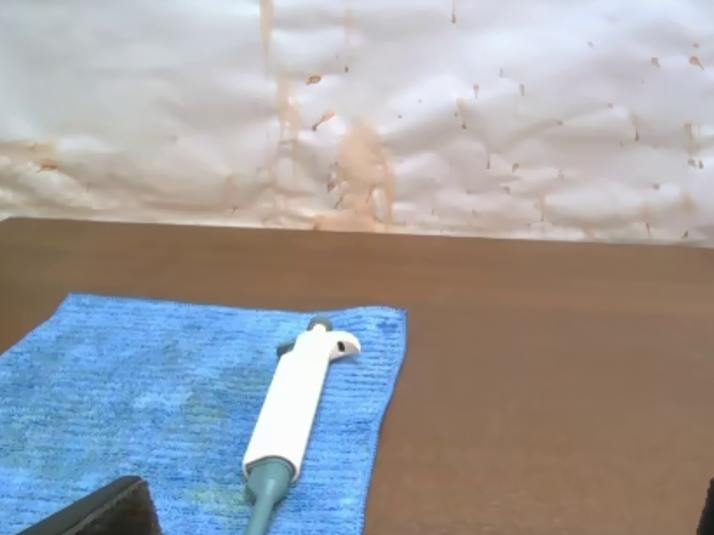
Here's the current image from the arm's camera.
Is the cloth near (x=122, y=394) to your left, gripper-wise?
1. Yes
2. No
1
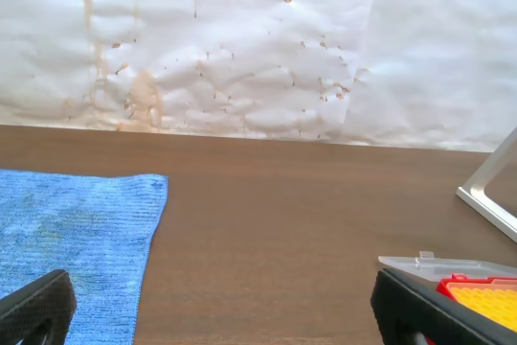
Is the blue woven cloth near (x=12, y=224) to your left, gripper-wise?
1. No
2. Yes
2
